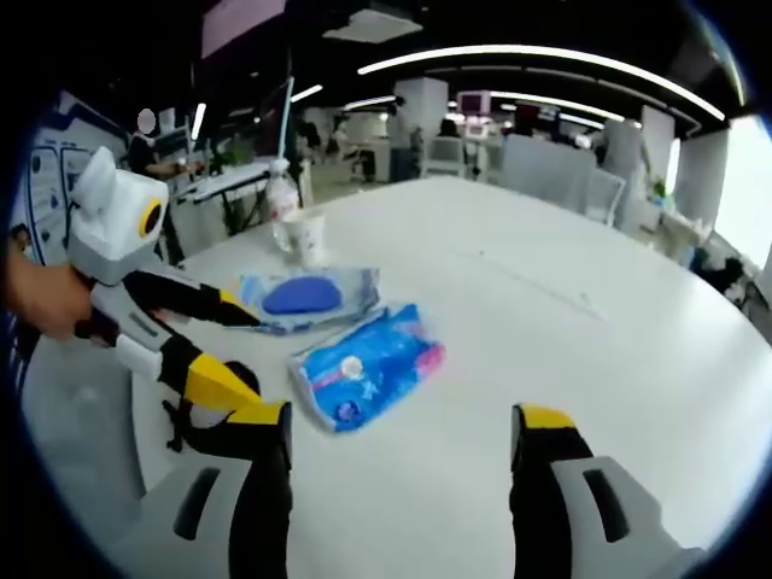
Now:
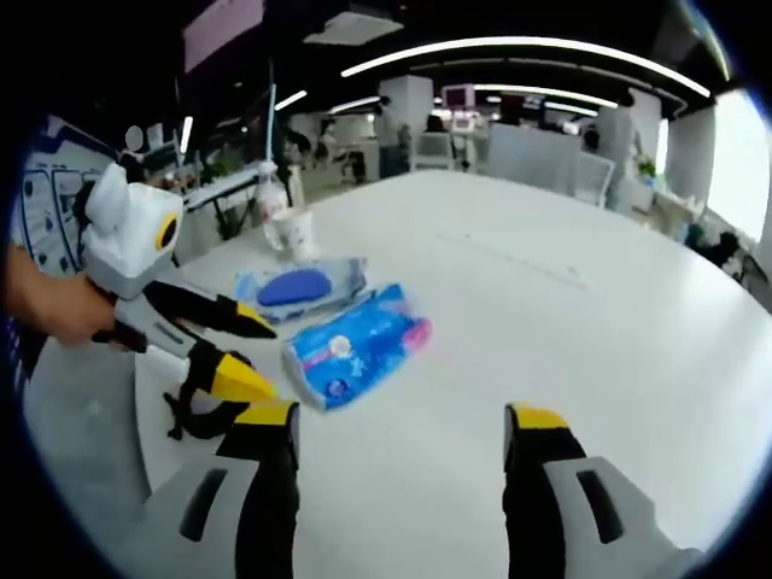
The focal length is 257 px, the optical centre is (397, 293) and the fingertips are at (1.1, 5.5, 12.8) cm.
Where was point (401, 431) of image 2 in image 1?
[412, 458]
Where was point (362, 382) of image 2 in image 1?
[373, 407]
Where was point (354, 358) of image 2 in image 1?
[365, 381]
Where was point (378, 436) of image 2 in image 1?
[388, 462]
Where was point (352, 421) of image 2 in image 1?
[363, 445]
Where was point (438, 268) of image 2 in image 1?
[452, 285]
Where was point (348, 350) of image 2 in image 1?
[359, 372]
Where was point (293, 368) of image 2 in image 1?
[302, 389]
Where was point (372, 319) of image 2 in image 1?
[385, 339]
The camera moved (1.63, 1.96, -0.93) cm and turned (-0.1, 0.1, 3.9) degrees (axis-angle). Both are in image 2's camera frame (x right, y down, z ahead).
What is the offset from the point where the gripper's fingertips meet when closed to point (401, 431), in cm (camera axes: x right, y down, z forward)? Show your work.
Same point in image 1: (412, 458)
Lens distortion: too large to triangulate
Depth by eye ≈ 18.2 cm
Right of the camera ≈ 0.3 cm
Down from the camera ≈ 10.9 cm
Offset = (right, down, depth) - fingertips = (0.3, 10.9, 18.2) - (1.1, 5.5, 12.8) = (-0.8, 5.4, 5.4) cm
Between the fingers? no
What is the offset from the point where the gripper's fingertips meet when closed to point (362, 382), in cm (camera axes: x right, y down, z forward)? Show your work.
Same point in image 1: (373, 407)
Lens distortion: too large to triangulate
Depth by eye ≈ 21.3 cm
Right of the camera ≈ -3.1 cm
Down from the camera ≈ 7.8 cm
Offset = (right, down, depth) - fingertips = (-3.1, 7.8, 21.3) - (1.1, 5.5, 12.8) = (-4.2, 2.3, 8.5) cm
Between the fingers? no
